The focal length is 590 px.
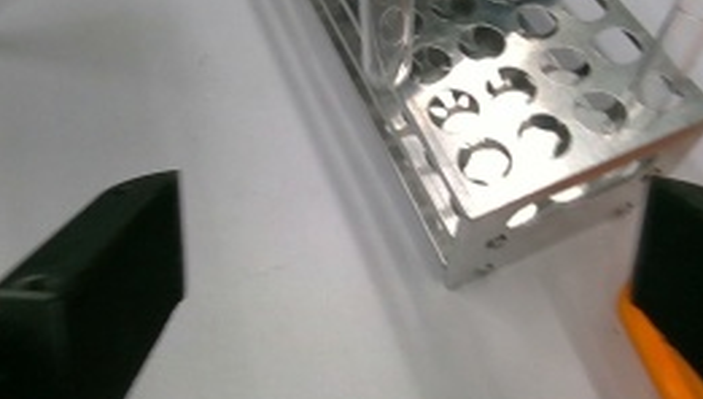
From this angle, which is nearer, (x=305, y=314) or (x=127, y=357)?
(x=127, y=357)

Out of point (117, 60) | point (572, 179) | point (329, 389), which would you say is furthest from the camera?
point (117, 60)

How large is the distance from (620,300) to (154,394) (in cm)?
19.2

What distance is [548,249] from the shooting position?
0.263 m

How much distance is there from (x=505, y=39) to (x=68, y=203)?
21.9cm

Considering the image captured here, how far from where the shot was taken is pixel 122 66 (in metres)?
0.325

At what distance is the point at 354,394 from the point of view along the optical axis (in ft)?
0.793

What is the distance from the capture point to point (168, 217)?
0.092m

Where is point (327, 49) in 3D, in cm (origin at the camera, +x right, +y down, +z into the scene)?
(-1.3, -8.4, 32.2)

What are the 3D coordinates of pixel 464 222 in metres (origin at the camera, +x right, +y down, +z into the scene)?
(0.038, 0.007, 0.199)

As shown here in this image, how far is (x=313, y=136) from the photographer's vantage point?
0.976ft

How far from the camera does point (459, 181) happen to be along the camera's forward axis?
0.652 ft

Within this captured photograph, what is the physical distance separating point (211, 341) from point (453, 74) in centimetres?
15.0

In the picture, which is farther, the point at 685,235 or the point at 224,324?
the point at 224,324

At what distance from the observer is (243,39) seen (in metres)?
0.329

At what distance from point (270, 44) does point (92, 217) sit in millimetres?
261

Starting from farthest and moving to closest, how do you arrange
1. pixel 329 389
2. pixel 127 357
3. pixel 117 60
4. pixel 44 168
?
pixel 117 60, pixel 44 168, pixel 329 389, pixel 127 357

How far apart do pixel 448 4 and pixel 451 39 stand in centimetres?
2.1

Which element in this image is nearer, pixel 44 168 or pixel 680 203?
pixel 680 203

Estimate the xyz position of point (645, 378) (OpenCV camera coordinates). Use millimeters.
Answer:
(117, 71, 237)

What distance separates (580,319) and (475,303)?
0.044 m

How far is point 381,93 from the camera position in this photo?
0.835 feet

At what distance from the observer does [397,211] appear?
276mm
